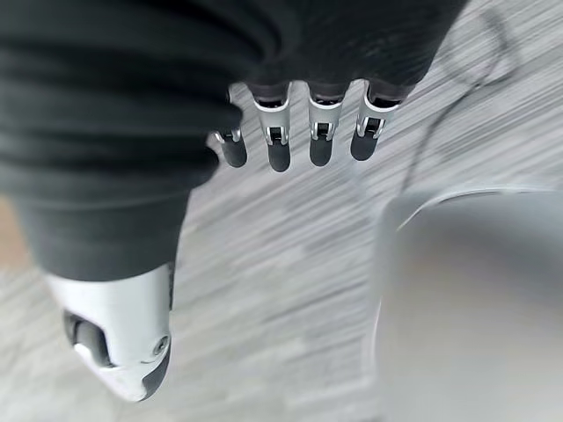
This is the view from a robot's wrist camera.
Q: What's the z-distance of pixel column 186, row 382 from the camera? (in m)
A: 0.738 metres, roughly.
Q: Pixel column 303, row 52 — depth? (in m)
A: The camera is 0.068 metres from pixel column 303, row 52.
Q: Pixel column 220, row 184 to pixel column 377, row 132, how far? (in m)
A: It's about 0.595 metres.
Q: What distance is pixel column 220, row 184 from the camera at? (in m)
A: Looks like 0.722 metres.
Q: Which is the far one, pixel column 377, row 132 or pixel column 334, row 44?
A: Pixel column 377, row 132 is the more distant one.
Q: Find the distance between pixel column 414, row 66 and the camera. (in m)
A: That's 0.085 metres.
